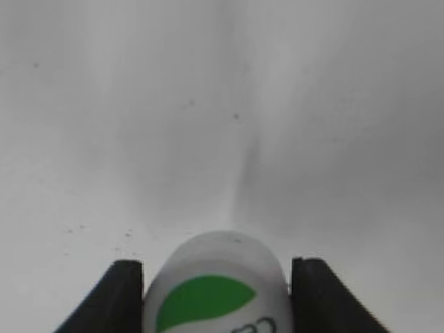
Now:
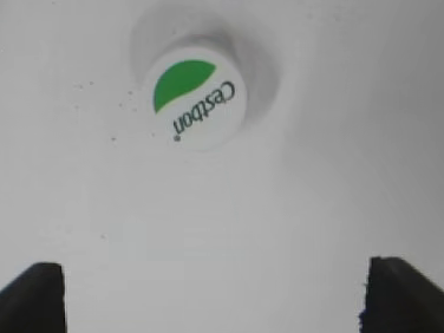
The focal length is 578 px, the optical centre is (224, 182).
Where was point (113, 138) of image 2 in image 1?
hidden
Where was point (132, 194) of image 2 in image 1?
out of view
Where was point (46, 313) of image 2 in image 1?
on the gripper
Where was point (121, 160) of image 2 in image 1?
hidden
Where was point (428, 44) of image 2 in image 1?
out of view
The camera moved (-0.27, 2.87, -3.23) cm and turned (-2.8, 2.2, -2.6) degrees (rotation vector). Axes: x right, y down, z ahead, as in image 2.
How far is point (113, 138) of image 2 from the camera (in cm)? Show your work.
Same point in image 1: hidden, so can't triangulate
Depth ~ 16.7 cm
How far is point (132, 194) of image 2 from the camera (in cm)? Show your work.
Same point in image 1: out of view, so can't triangulate
Depth ~ 17.4 cm
